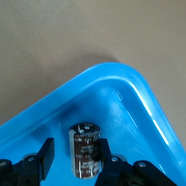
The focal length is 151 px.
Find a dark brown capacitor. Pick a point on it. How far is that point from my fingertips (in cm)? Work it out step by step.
Where the fingertips would meet: at (76, 151), depth ≈ 16.4 cm
Dark brown capacitor: at (85, 151), depth ≈ 13.4 cm
Ahead = object depth - fingertip depth = 13.4 - 16.4 = -3.0 cm
Right of the fingertips ≈ 1.0 cm
Down from the fingertips ≈ -1.2 cm
Total distance = sqrt(ahead^2 + right^2 + down^2) = sqrt((-3.0)^2 + 1.0^2 + (-1.2)^2) = 3.4 cm
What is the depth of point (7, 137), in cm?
13.0
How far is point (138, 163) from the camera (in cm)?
10.9
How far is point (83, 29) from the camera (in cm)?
14.4
